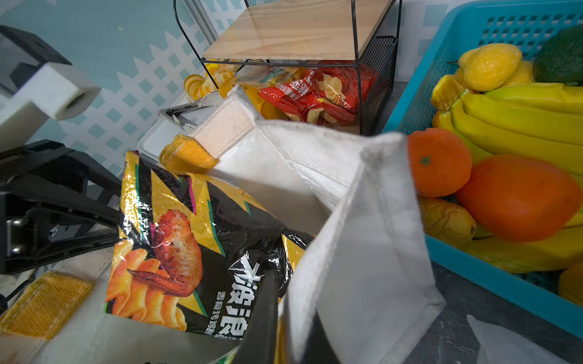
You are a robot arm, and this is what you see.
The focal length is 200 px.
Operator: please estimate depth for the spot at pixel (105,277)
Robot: 171 millimeters.
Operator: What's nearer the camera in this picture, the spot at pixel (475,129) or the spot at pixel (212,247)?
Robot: The spot at pixel (212,247).
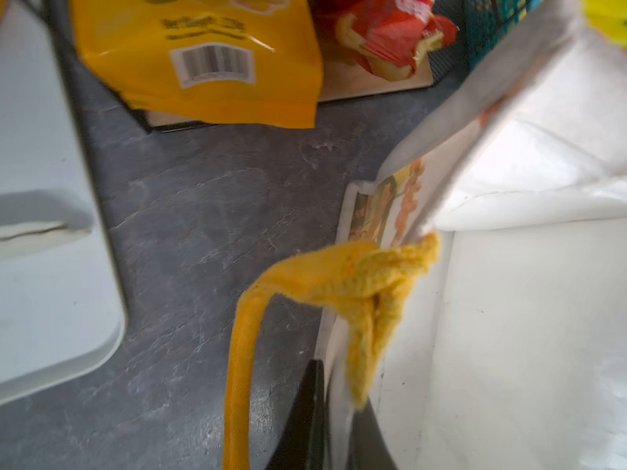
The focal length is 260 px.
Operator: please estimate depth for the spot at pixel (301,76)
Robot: 172 millimeters.
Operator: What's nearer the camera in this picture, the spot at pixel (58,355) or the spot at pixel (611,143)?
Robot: The spot at pixel (611,143).
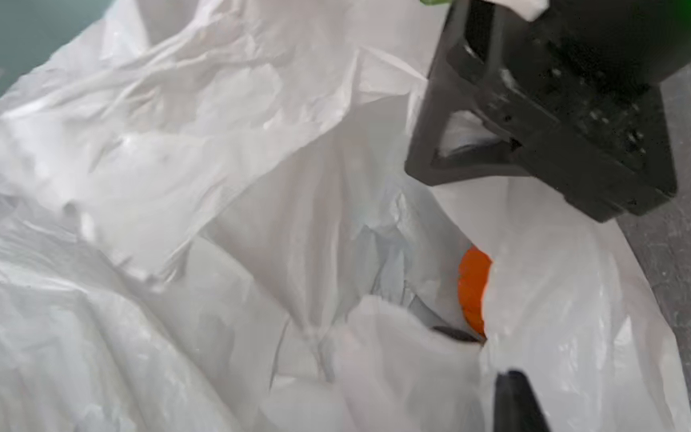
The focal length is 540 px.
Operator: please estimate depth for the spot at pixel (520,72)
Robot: 120 millimeters.
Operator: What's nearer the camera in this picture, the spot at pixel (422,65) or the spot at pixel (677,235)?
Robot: The spot at pixel (422,65).
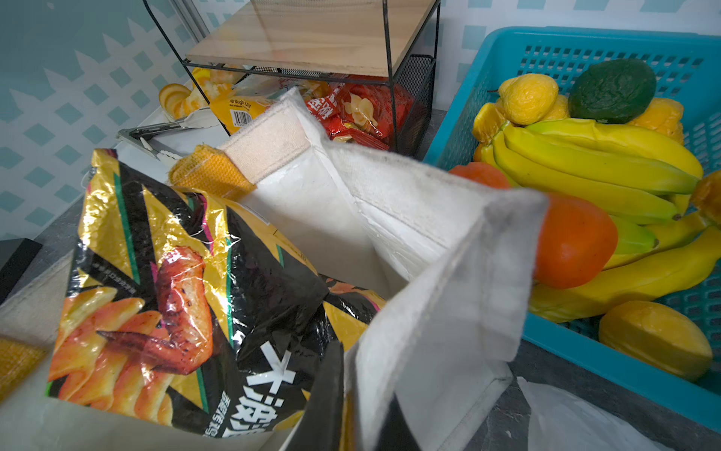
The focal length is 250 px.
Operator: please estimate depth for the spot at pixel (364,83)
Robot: 237 millimeters.
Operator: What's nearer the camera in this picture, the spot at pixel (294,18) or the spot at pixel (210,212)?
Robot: The spot at pixel (210,212).
